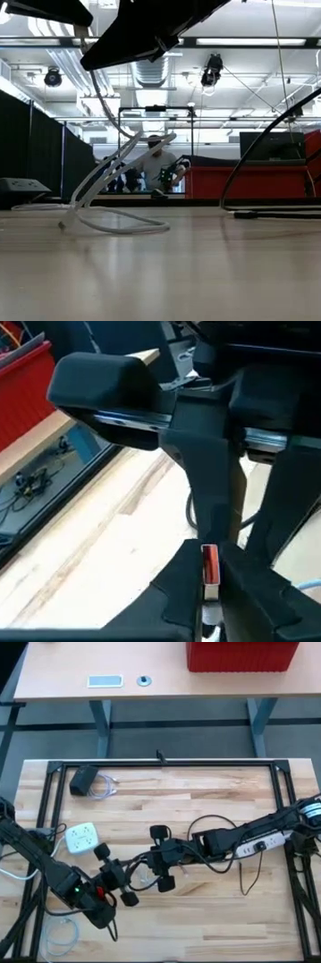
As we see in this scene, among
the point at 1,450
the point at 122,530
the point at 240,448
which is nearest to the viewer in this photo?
the point at 240,448

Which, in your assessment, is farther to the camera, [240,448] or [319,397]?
[240,448]

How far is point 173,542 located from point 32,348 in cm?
100.1

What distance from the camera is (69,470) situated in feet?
9.090

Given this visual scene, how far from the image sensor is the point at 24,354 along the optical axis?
1146 mm

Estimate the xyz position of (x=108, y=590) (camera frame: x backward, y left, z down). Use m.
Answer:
(-0.402, 0.059, 0.126)

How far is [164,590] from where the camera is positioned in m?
0.072

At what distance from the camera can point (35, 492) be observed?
2675mm

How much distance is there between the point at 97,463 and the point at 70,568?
0.239 meters

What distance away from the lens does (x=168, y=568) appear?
0.083 m

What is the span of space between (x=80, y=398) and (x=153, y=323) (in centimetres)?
330.0

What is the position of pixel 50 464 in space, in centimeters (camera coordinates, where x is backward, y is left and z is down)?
(-301.1, 93.6, -14.3)

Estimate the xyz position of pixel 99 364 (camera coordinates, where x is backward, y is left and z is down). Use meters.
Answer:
(-0.144, 0.025, -0.047)

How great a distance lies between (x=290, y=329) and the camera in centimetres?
10.2

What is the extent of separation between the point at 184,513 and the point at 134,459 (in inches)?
8.11

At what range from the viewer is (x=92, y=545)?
0.481 meters

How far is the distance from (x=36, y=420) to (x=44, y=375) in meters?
0.156

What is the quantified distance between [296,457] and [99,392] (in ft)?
0.263

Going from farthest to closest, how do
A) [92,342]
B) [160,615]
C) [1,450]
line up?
[92,342] > [1,450] > [160,615]

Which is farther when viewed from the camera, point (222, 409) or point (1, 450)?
point (1, 450)

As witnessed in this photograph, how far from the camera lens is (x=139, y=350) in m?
3.350

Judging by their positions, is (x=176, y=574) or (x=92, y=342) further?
(x=92, y=342)

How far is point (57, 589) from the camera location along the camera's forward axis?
436 mm
